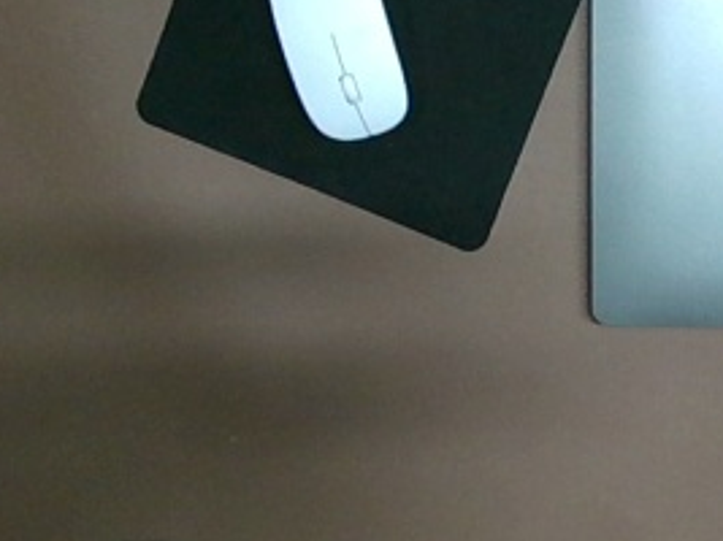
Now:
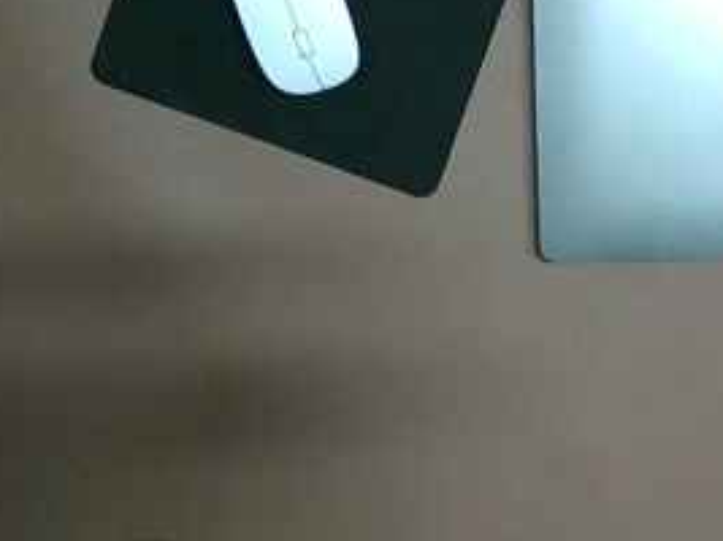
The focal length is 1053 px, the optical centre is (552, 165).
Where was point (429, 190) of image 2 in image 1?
[477, 244]
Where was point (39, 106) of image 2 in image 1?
[84, 145]
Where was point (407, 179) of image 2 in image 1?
[455, 231]
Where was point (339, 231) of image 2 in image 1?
[383, 283]
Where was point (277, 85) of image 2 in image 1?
[323, 130]
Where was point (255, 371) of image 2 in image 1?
[293, 425]
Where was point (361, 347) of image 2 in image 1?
[402, 405]
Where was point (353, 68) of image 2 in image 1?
[401, 115]
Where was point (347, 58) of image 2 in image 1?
[396, 104]
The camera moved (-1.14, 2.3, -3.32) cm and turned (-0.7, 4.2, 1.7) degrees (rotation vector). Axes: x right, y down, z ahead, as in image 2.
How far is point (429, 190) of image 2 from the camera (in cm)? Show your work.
Same point in image 1: (477, 244)
Lens distortion: small
Corrected for the turn = (477, 244) rotated by (0.7, -4.2, -1.7) degrees = (401, 235)
Disparity in y = 235 − 190 = 45 px
Pixels from centre = 235 − 165 = 70 px
Depth = (focal length × move down − pixels from centre × move ahead) ÷ disparity = (1053 × 2.3 − 70 × (-3.32)) ÷ 45 = (2421.9 − (-232.4)) ÷ 45 = 2654.3 ÷ 45 = 59.0 cm
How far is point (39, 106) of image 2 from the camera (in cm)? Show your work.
Same point in image 1: (84, 145)
Lens distortion: small
Corrected for the turn = (84, 145) rotated by (0.7, -4.2, -1.7) degrees = (-12, 147)
Disparity in x = -12 − 39 = -51 px
Pixels from centre = -12 − 552 = -564 px
Depth = (focal length × move right − pixels from centre × move ahead) ÷ disparity = (1053 × (-1.14) − (-564) × (-3.32)) ÷ (-51) = (-1200.42 − 1872.48) ÷ (-51) = -3072.9 ÷ (-51) = 60.3 cm
